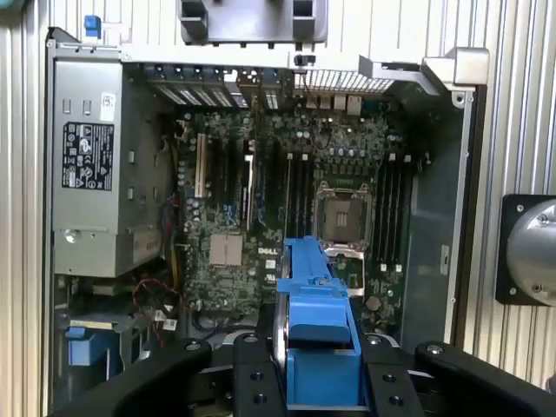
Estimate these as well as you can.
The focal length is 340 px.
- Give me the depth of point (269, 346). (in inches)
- 4 in
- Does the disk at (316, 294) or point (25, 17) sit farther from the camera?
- Point (25, 17)
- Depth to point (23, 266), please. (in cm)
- 51 cm
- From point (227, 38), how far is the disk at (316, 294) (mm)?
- 458 mm
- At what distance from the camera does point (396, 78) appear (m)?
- 0.33 m
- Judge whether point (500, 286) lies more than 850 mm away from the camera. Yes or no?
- No
